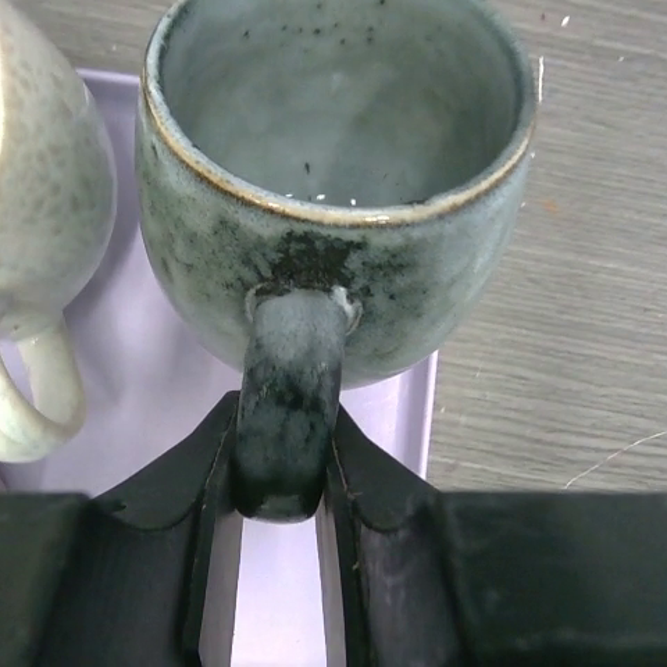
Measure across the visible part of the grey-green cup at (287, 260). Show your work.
Physical size ≈ 7.2 cm
Edge pixels: (150, 260), (498, 260)
Size in the image = 498 − 150 = 348 px
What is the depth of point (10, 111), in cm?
11.2
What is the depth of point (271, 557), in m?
0.20
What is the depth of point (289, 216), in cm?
9.1
